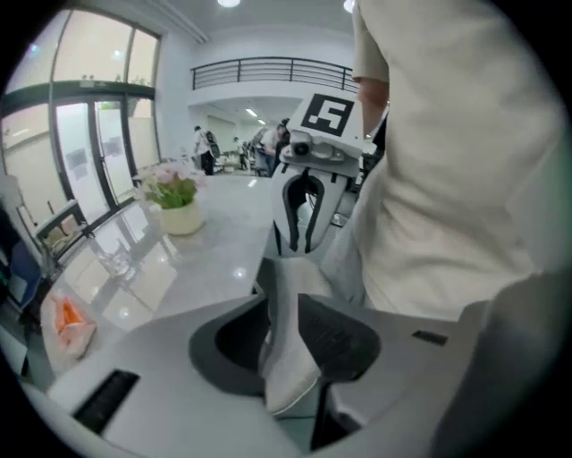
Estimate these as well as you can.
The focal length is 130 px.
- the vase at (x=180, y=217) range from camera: 0.299m
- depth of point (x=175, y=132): 2.657m
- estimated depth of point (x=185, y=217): 0.306m
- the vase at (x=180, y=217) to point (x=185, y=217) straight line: 0.012m
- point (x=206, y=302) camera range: 0.180m
